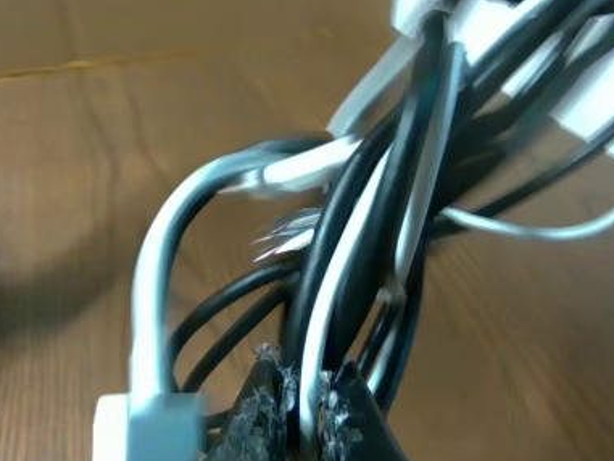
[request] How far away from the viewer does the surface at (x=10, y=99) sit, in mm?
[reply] 775 millimetres.
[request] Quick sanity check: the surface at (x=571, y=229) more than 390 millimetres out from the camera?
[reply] Yes
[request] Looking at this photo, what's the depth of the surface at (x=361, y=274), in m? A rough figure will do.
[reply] The surface at (x=361, y=274) sits about 0.10 metres away.
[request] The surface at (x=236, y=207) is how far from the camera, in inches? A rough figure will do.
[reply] Somewhere near 22 inches.
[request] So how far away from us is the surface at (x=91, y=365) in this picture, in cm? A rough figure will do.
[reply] Around 40 centimetres.
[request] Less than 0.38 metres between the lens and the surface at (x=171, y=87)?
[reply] No
